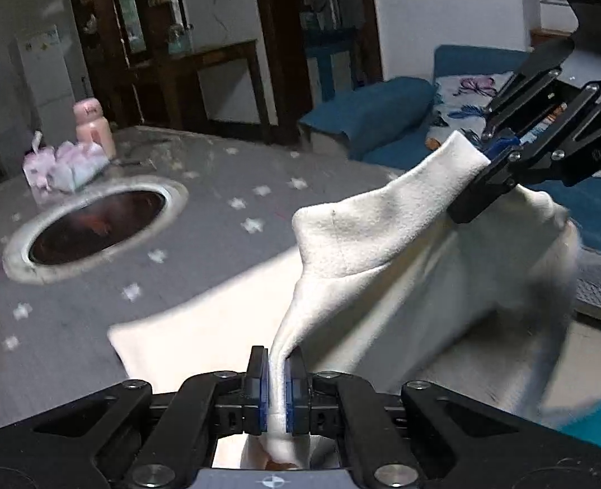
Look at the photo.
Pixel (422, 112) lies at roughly 1664 millimetres from the camera.
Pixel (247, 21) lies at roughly 2501 millimetres from the camera.
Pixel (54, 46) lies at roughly 3535 millimetres from the camera.
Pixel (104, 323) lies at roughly 371 millimetres from the camera.
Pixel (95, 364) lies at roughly 323 millimetres from the camera.
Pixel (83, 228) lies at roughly 581 millimetres from the camera.
